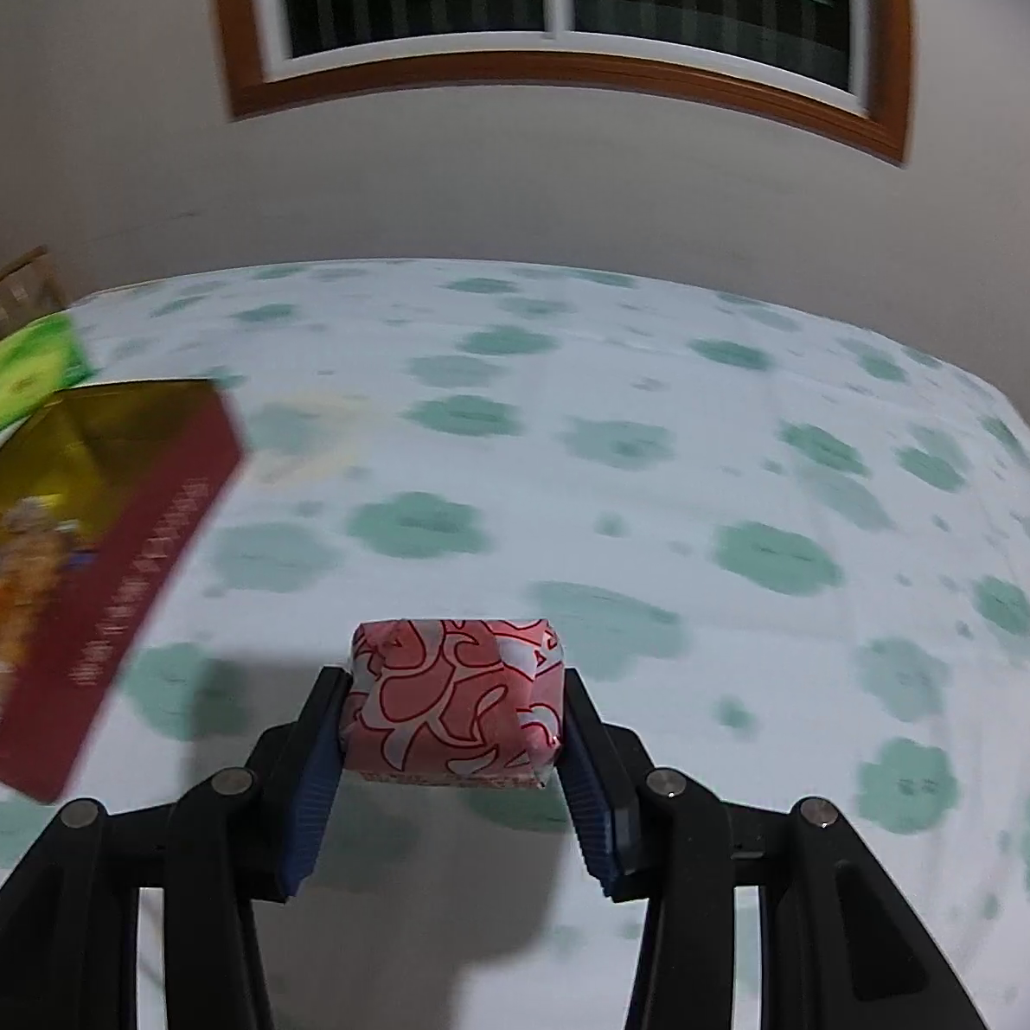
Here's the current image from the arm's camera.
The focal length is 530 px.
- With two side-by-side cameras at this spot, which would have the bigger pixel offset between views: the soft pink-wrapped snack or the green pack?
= the soft pink-wrapped snack
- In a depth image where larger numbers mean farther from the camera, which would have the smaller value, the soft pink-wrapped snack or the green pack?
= the soft pink-wrapped snack
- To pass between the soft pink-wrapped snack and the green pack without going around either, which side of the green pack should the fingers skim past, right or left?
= right
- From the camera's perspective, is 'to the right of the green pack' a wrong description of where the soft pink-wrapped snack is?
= no
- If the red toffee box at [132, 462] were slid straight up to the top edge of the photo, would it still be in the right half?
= no
